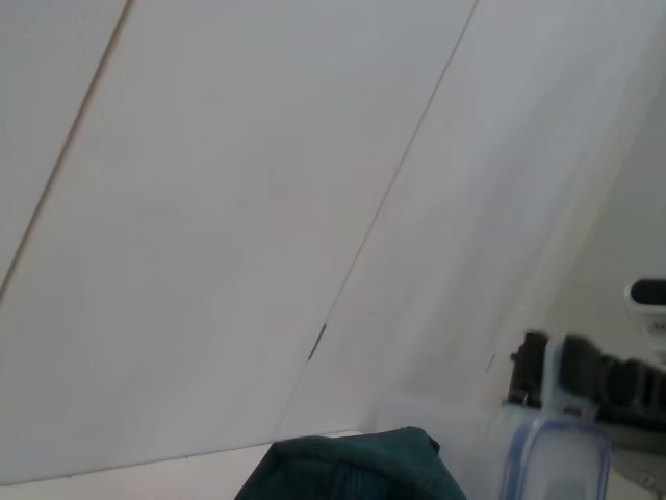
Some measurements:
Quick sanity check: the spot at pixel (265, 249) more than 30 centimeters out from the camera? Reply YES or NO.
YES.
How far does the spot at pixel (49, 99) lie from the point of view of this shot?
33.0 centimeters.
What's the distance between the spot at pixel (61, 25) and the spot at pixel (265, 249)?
25.0 centimeters.
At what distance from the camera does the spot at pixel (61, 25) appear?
32.0 centimeters.
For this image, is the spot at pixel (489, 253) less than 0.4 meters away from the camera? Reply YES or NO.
NO.
